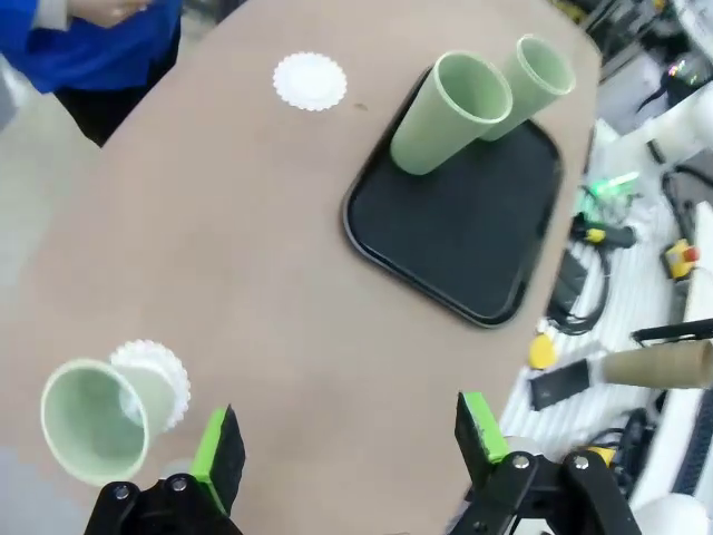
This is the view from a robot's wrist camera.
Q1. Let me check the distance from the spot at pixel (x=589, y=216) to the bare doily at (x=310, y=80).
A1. Around 64.6 cm

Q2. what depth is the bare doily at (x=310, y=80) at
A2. Around 48.5 cm

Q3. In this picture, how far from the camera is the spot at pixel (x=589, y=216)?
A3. Around 76.2 cm

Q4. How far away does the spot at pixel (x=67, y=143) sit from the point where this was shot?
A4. Around 118.9 cm

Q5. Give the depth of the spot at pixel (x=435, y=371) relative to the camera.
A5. Around 45.4 cm

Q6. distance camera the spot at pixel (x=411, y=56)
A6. Around 54.0 cm

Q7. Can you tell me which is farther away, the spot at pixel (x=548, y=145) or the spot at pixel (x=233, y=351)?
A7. The spot at pixel (x=548, y=145)

